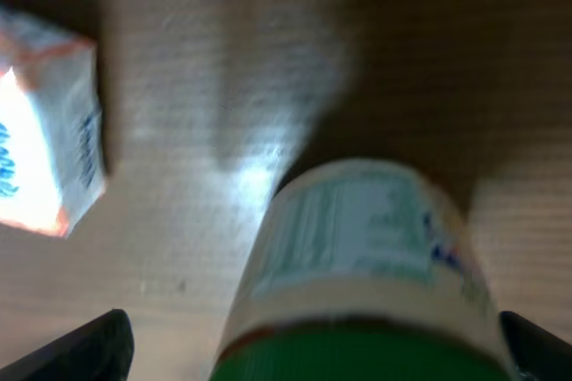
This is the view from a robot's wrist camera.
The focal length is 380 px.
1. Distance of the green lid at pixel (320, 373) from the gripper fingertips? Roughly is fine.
4 cm
